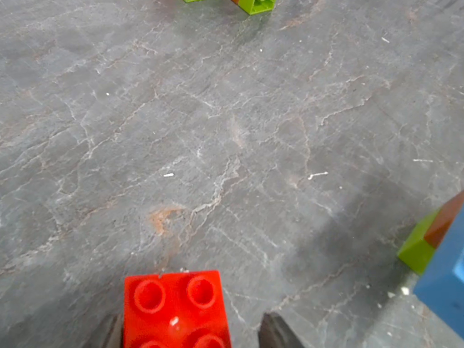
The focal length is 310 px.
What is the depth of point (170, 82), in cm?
21.8
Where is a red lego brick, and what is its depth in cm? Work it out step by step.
Position in the image: (177, 337)
Edge pixels: (124, 341), (227, 326)
Span in the image = sqrt((227 - 124)^2 + (341 - 326)^2) = 104 px
True span: about 3.0 cm
Depth = focal length * true span / span in the image = 310 * 3.0 / 104 = 8.9 cm
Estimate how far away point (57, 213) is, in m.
0.15
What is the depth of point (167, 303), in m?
0.09
